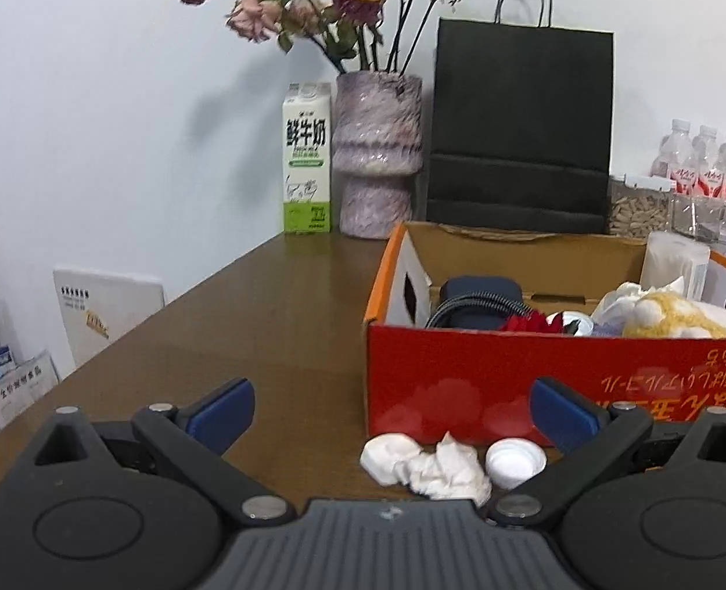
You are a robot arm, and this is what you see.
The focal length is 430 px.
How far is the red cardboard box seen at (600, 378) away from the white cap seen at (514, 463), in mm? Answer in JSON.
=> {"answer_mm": 60}
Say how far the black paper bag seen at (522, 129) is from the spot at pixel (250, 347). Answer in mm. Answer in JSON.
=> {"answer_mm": 458}
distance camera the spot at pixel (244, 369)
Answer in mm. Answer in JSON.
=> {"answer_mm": 302}
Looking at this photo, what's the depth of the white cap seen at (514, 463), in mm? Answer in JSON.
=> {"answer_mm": 195}
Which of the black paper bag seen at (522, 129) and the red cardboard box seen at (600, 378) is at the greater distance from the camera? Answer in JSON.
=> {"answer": "black paper bag"}
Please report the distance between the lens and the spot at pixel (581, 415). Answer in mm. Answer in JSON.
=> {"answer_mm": 103}
